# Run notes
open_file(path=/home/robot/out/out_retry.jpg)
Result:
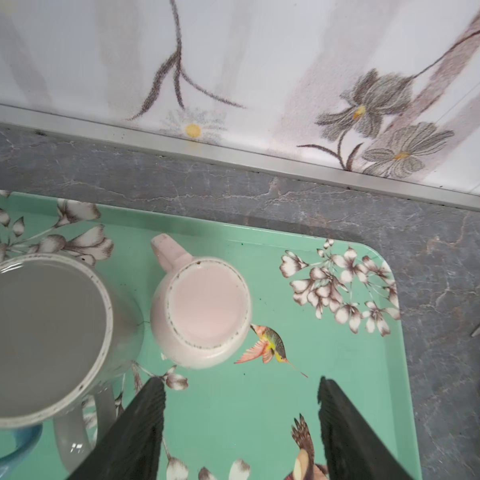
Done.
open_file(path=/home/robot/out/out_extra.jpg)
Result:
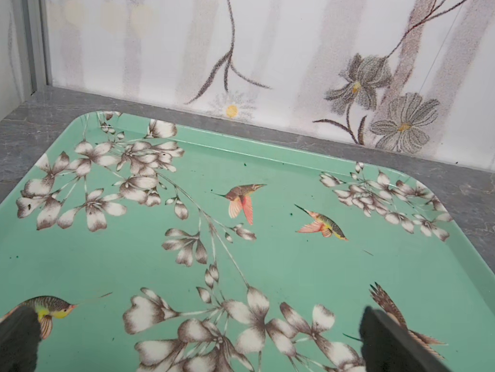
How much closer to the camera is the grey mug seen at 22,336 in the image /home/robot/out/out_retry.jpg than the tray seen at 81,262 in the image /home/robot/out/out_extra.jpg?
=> 4.9 inches.
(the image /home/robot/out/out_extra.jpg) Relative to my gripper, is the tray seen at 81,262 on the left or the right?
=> Left.
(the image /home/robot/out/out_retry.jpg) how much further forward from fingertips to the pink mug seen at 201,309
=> ~2.6 inches.
